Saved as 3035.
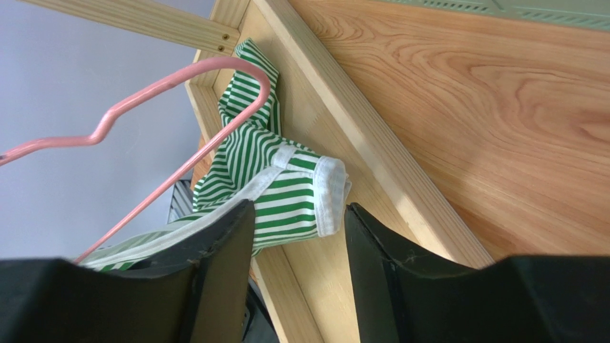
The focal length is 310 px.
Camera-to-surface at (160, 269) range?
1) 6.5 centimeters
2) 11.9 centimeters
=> 1
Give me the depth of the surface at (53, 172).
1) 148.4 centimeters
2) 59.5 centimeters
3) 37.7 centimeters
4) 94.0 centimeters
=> 2
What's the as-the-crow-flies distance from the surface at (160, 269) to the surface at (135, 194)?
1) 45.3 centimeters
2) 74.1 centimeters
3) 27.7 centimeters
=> 2
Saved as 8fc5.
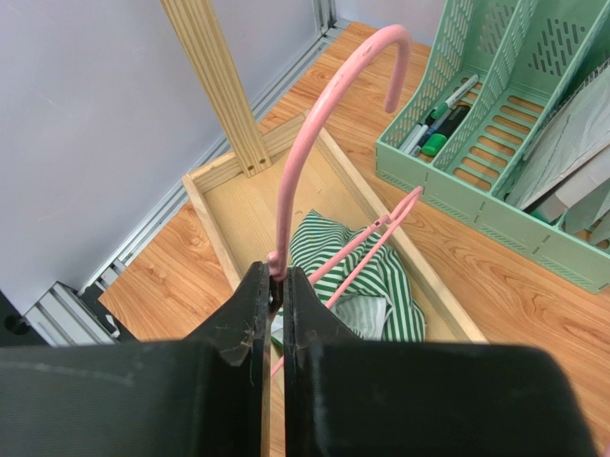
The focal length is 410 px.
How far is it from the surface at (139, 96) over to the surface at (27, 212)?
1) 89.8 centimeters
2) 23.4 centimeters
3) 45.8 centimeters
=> 2
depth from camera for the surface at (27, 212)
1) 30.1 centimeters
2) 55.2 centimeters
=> 2
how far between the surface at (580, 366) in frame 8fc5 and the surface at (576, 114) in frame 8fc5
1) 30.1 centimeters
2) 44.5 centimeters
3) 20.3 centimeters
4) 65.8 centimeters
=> 1
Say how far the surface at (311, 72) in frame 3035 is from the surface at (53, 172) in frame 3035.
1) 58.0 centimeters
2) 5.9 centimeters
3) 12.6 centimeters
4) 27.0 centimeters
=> 1
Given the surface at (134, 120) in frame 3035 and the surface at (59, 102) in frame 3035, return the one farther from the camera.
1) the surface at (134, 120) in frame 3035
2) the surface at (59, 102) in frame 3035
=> 1
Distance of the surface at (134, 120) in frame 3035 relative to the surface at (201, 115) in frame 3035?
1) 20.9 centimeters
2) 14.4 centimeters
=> 1
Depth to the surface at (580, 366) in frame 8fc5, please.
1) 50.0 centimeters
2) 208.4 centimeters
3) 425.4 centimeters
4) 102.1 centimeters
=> 1
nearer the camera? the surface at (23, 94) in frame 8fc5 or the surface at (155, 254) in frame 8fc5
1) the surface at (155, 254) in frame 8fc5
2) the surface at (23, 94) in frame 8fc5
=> 2
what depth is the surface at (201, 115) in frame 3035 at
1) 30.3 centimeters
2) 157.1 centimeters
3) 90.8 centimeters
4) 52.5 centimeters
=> 4
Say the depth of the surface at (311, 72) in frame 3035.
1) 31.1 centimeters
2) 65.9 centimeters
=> 1
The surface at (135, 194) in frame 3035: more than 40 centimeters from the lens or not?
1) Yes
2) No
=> 1
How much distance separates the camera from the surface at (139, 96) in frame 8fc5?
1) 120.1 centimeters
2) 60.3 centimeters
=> 2
